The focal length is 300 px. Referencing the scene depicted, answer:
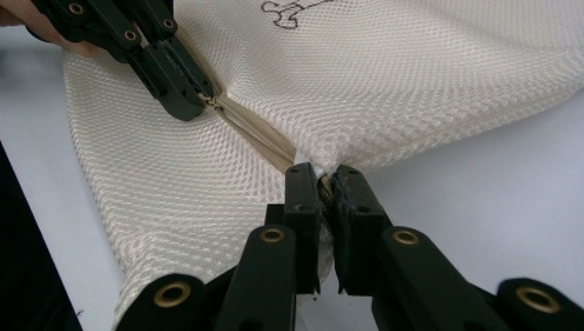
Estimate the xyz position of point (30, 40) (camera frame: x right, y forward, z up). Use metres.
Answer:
(-0.237, 0.271, 0.113)

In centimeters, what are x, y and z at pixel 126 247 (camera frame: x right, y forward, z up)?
(-6.4, 11.5, -3.2)

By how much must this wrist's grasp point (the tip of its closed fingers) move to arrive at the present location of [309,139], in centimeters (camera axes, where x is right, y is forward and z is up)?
(-0.2, 0.1, 1.6)

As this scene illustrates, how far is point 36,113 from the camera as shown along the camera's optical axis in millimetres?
216

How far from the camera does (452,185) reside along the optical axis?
171 millimetres

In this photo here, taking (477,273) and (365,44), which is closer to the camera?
(477,273)

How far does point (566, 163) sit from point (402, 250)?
175 mm

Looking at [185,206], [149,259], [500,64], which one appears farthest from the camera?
[500,64]

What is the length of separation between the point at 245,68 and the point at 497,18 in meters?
0.198

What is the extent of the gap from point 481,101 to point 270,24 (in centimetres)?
17.0

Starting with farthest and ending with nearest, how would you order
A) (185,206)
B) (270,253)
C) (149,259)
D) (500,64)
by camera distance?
(500,64)
(185,206)
(149,259)
(270,253)

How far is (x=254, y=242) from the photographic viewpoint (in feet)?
0.221

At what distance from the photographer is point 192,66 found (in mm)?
190

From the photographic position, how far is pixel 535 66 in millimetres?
178

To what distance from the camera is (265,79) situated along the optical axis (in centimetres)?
19.9

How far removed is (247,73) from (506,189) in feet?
0.556

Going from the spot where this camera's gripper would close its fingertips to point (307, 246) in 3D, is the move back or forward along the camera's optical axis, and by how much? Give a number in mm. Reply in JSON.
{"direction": "back", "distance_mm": 38}

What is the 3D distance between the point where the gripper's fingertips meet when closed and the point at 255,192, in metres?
0.039

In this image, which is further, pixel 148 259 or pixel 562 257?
pixel 562 257

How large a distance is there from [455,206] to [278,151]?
102mm

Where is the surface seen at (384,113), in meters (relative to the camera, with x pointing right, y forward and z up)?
(0.038, 0.122, 0.021)

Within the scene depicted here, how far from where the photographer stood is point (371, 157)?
118 millimetres

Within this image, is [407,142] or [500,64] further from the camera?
[500,64]

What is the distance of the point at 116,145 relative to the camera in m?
0.172

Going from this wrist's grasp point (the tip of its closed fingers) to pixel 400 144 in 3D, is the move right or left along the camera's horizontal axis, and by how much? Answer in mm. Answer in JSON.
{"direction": "right", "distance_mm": 35}

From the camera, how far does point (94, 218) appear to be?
164 mm
